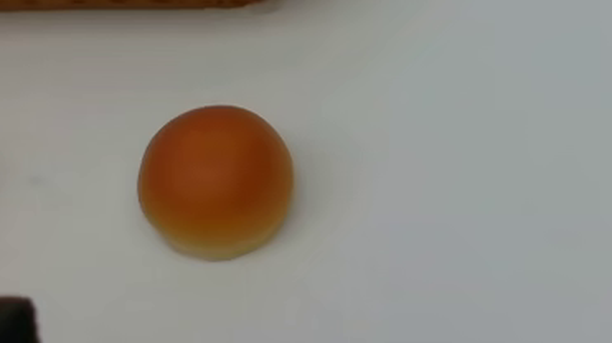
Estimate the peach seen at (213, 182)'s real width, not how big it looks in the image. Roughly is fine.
7cm

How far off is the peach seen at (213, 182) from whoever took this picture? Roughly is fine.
41cm

